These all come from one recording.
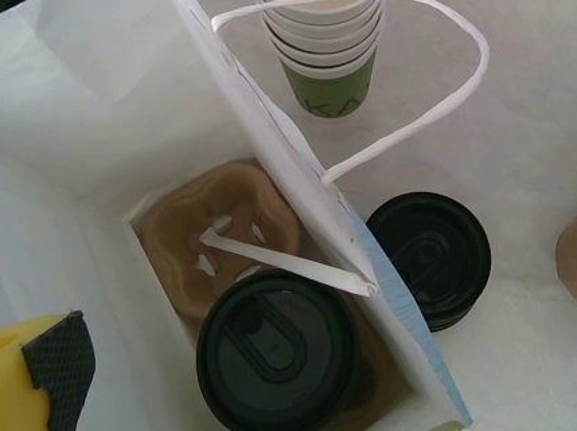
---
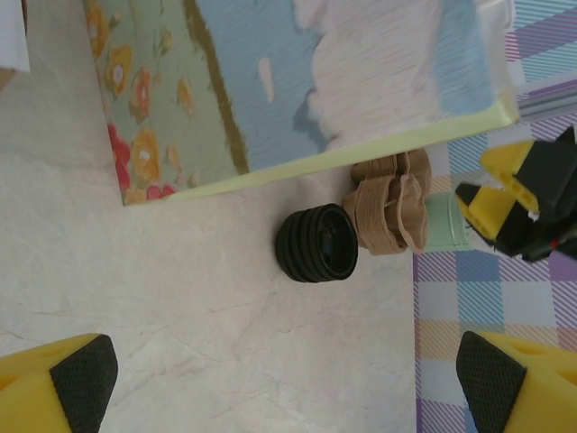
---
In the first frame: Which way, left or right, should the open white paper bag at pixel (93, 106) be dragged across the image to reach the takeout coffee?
right
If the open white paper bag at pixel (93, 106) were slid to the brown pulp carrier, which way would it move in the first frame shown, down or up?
down
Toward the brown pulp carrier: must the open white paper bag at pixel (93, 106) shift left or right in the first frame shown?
right
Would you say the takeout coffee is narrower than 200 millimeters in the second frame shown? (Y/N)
Y
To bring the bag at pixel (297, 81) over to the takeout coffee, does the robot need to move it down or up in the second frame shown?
down
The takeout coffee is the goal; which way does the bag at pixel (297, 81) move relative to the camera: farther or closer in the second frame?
farther
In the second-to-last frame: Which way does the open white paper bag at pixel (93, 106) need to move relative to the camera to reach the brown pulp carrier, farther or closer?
farther
